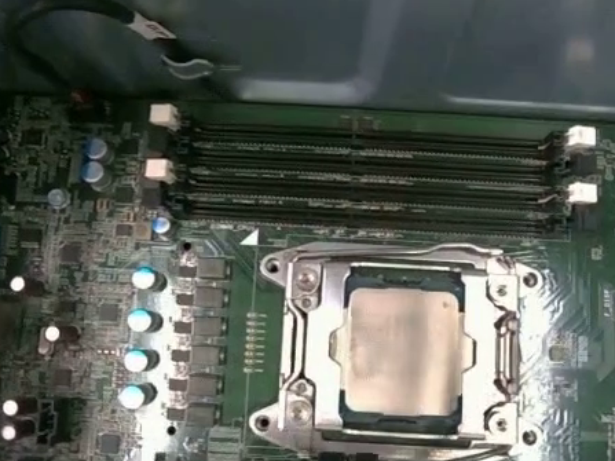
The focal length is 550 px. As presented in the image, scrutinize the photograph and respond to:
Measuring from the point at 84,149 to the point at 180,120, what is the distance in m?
0.042

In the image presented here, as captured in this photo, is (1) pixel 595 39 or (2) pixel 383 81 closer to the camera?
(1) pixel 595 39

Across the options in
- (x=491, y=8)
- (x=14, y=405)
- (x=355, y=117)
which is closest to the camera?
(x=491, y=8)

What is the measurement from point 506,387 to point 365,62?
0.121m

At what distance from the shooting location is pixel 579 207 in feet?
0.612

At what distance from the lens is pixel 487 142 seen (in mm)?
205

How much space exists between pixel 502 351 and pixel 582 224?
0.051 meters

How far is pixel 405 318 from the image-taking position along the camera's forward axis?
188mm

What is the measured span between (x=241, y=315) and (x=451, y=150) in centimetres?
9.9

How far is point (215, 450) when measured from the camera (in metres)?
0.186

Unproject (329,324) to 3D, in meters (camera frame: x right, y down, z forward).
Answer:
(0.008, 0.033, 0.189)

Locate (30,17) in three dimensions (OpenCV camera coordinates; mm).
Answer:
(-78, -60, 158)

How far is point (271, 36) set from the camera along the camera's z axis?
0.586 ft

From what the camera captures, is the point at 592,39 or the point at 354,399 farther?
the point at 354,399

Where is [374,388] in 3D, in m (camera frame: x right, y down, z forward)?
(0.023, 0.054, 0.183)

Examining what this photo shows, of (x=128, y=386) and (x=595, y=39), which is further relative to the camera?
(x=128, y=386)

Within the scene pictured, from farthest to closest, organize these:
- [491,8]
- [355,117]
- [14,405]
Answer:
[355,117] → [14,405] → [491,8]

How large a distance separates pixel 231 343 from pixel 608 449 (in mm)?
139

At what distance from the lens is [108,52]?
0.185 meters

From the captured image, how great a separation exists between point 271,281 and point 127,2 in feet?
0.327

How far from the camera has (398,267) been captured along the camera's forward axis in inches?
7.68

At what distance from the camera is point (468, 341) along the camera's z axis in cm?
18.7

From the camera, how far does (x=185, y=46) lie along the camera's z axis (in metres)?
0.186
